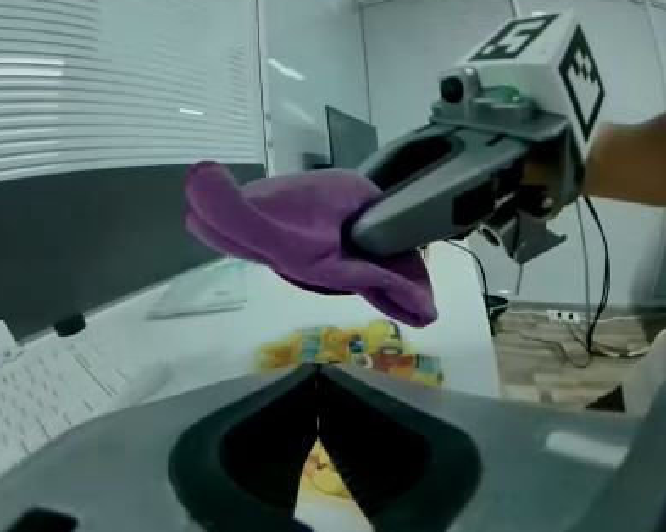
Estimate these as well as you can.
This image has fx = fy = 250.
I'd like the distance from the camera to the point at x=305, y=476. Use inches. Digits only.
6.2
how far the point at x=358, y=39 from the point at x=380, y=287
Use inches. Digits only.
83.5
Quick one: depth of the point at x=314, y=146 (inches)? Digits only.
42.8
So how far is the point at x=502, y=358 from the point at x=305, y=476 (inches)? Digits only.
58.4
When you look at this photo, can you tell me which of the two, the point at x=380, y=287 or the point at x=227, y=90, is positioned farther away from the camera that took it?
point at x=227, y=90
